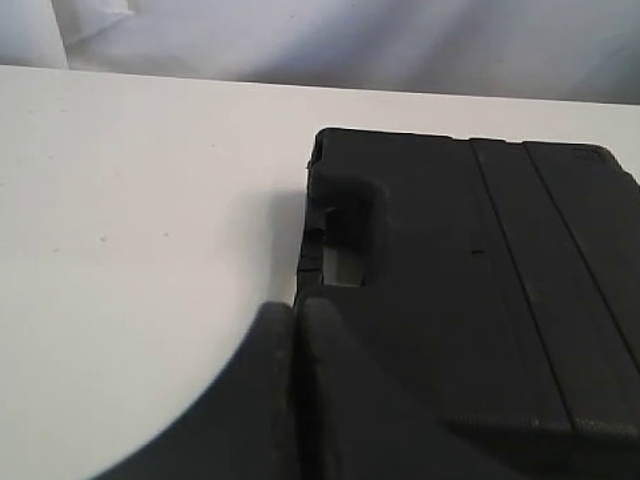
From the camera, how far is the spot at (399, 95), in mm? 674 millimeters
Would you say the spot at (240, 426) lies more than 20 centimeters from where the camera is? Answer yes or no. no
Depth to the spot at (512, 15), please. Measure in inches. 32.0 inches
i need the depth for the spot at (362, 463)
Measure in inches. 2.7 inches
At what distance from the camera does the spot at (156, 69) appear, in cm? 85.2 centimeters
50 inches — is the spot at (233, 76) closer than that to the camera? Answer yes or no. yes
